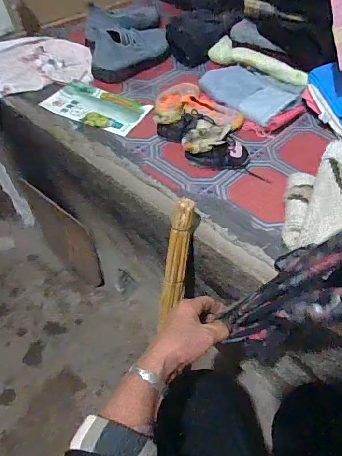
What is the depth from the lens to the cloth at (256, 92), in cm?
80.4
